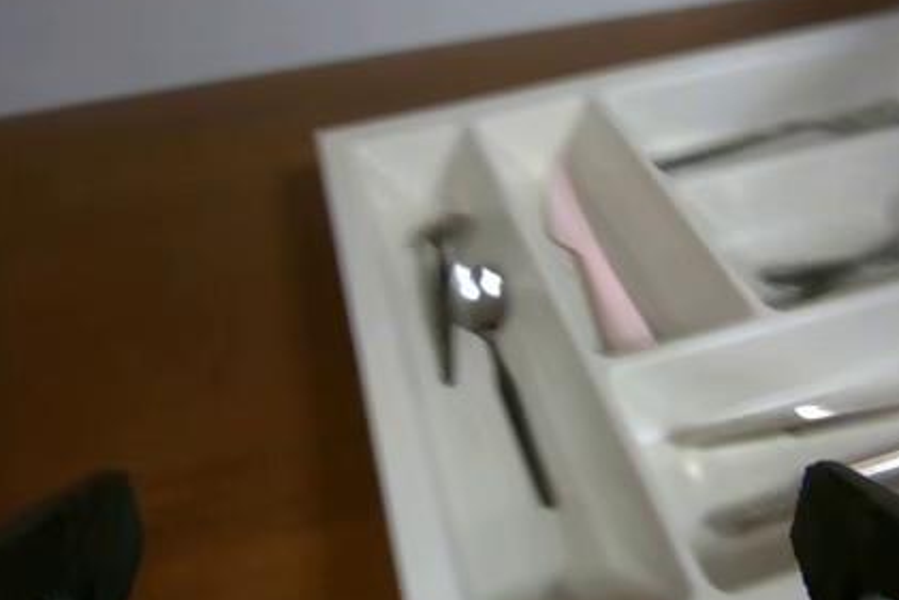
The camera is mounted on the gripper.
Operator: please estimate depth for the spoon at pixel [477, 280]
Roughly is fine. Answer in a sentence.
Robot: It's 36 centimetres away.
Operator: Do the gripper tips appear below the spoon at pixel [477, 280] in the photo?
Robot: Yes.
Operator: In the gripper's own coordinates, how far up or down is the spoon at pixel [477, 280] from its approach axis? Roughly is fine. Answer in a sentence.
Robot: It's 10 centimetres down.
